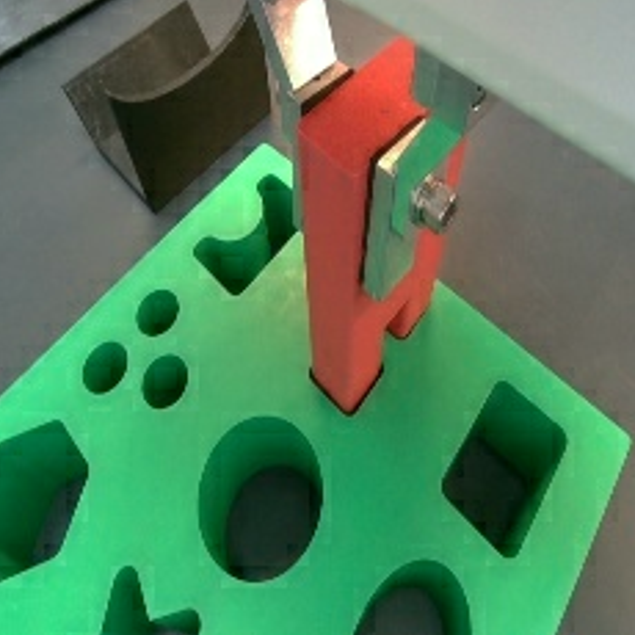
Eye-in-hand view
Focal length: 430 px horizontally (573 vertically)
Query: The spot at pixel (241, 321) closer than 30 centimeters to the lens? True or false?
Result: true
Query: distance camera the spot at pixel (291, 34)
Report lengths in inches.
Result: 4.8 inches
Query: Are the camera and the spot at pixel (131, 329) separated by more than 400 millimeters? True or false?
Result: false
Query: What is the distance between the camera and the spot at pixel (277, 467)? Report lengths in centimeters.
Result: 22.6 centimeters
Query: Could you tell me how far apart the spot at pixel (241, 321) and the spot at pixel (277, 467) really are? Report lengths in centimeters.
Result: 6.1 centimeters
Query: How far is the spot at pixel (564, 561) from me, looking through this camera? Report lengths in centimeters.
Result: 15.9 centimeters
